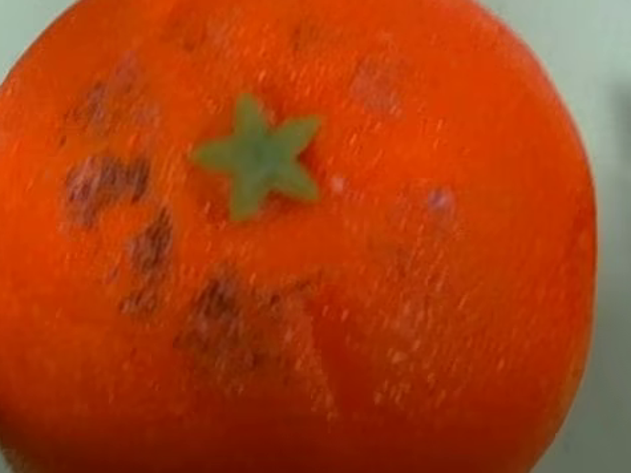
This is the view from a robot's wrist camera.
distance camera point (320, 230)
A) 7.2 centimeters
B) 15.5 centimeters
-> A)
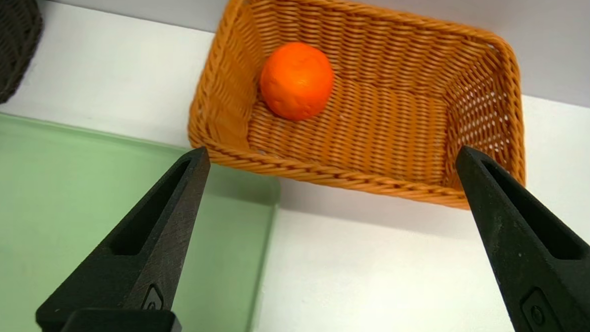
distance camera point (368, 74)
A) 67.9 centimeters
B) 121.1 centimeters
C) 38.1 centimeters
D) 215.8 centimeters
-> C)
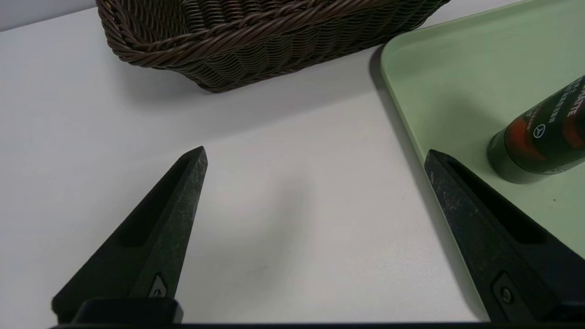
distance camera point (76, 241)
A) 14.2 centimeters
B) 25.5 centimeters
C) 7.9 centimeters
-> B)
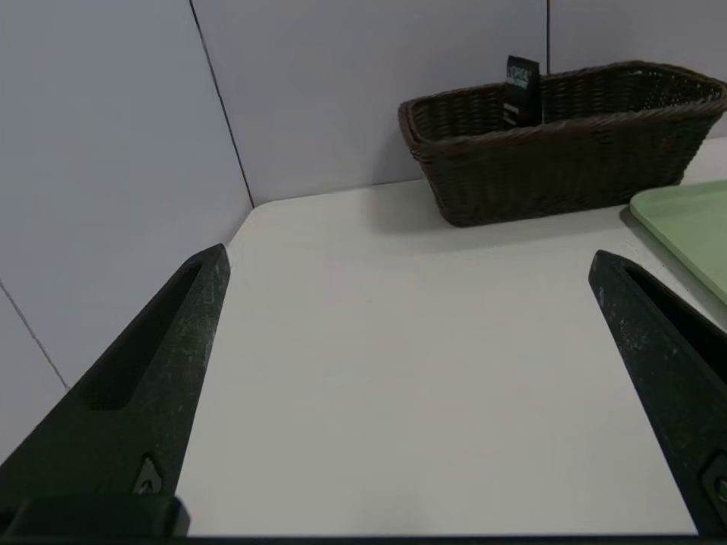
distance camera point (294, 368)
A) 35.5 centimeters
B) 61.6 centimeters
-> A)
